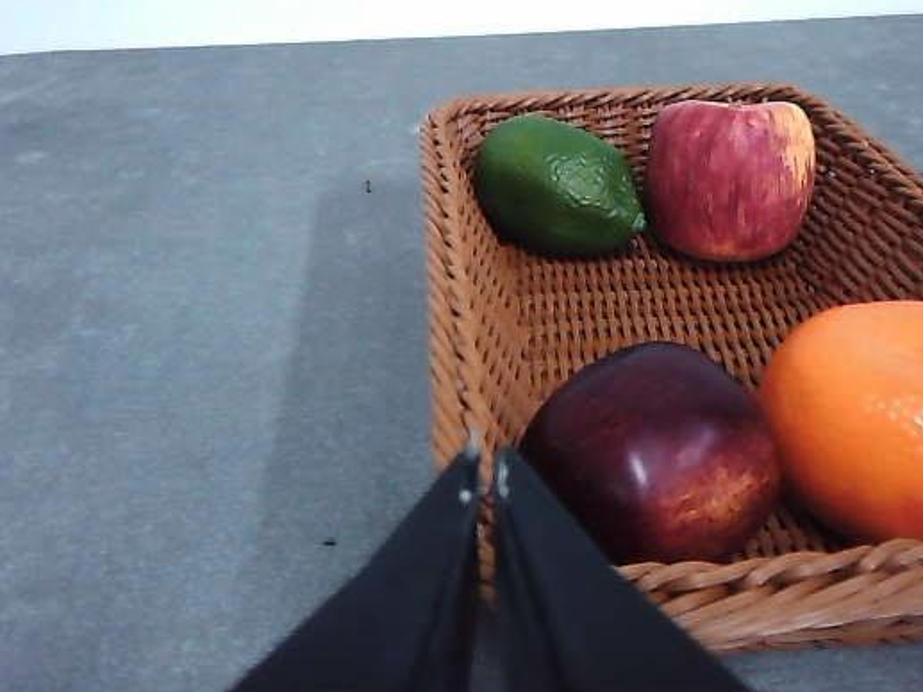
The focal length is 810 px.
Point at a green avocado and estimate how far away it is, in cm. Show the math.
Pixel: (556, 191)
Endpoints: (475, 185), (632, 185)
Span in the image = 632 - 475 = 157 px
Actual span ≈ 7.1 cm
Distance from the camera = focal length × actual span / span in the image = 810 × 7.1 / 157 = 36.6 cm
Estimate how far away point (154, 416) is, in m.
0.309
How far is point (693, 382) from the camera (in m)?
0.210
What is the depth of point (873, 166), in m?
0.339
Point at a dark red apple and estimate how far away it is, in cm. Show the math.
Pixel: (652, 444)
Endpoints: (587, 366), (740, 546)
Span in the image = √((740 - 587)² + (546 - 366)²) = 236 px
Actual span ≈ 5.9 cm
Distance from the camera = focal length × actual span / span in the image = 810 × 5.9 / 236 = 20.2 cm
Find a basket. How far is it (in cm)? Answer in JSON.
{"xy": [770, 596], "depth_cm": 16.4}
